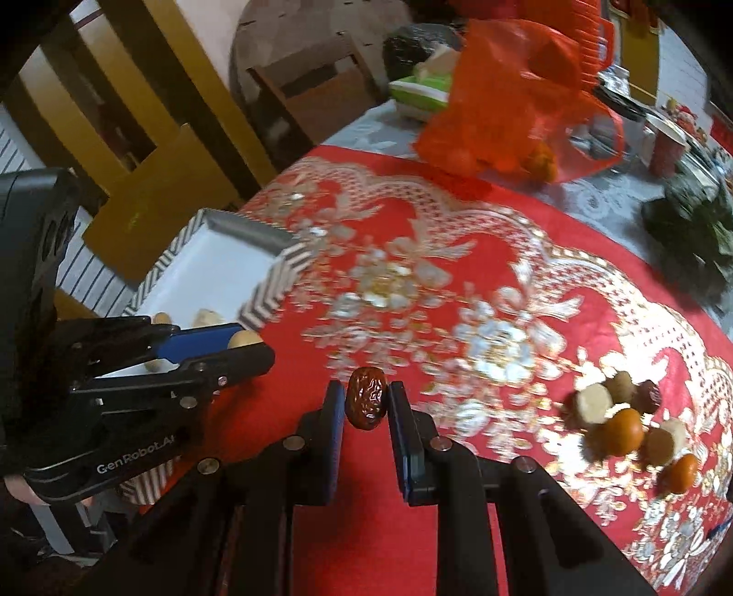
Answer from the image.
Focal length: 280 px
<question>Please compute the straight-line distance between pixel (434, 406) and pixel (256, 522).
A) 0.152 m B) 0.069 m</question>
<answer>A) 0.152 m</answer>
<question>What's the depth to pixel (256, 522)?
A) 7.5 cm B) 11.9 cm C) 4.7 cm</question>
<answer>C) 4.7 cm</answer>
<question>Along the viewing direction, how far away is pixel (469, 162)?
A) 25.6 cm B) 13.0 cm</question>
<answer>A) 25.6 cm</answer>
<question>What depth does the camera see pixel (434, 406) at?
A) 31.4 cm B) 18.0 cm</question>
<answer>B) 18.0 cm</answer>
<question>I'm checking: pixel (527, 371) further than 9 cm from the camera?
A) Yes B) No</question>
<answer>A) Yes</answer>
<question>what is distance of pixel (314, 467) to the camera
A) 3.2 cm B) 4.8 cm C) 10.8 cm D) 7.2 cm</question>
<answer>D) 7.2 cm</answer>
